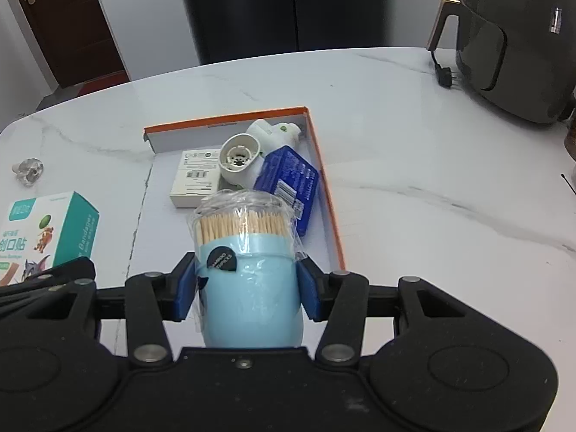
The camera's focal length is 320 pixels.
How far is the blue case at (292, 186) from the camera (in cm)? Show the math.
True size ≈ 7.3 cm
Edge pixels: (265, 157), (312, 208)
Size in the image = √((312 - 265)² + (208 - 157)²) = 69 px
Depth = focal length · true size / size in the image = 320 · 7.3 / 69 = 33.9 cm
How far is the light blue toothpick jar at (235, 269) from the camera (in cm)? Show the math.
True size ≈ 3.7 cm
Edge pixels: (197, 272), (296, 266)
Size in the image = √((296 - 197)² + (272 - 266)²) = 99 px
Depth = focal length · true size / size in the image = 320 · 3.7 / 99 = 12.0 cm
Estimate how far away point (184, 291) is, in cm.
10.3
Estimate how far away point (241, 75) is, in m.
0.57
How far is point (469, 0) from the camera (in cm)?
37.3
